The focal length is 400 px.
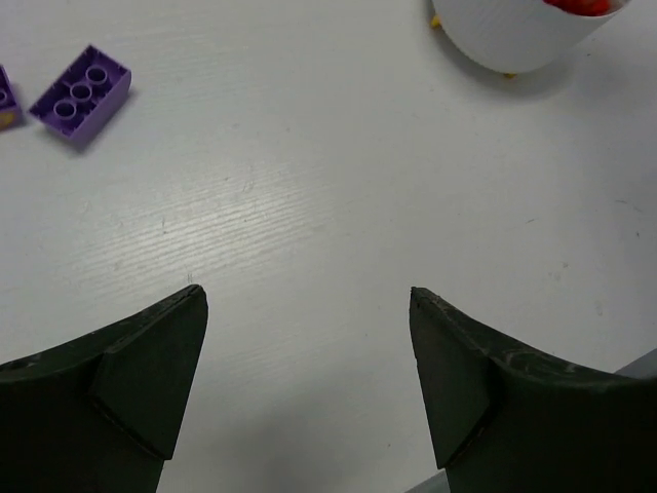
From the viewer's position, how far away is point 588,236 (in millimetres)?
382

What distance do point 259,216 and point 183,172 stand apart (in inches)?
2.51

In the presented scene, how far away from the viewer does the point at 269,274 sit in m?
0.298

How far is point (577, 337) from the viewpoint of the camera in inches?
14.17

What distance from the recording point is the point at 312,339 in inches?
11.76

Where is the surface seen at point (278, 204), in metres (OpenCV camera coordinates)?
(-0.032, -0.035, 0.309)

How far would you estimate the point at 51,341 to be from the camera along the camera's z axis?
10.06 inches

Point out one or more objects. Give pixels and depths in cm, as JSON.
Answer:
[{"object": "purple lego", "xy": [81, 91], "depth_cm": 26.9}]

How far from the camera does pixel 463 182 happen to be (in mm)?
355

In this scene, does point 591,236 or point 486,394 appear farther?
point 591,236

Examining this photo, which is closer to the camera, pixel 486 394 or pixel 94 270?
pixel 486 394

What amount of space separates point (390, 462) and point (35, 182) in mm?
320

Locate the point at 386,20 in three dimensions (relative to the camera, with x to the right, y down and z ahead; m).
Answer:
(0.060, -0.210, 0.364)

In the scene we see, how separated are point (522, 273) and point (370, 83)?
0.214m

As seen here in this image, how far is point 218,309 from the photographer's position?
28.5cm

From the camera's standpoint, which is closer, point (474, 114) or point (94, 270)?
point (94, 270)

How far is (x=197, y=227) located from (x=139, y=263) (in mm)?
47

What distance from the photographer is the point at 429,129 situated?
1.166 ft
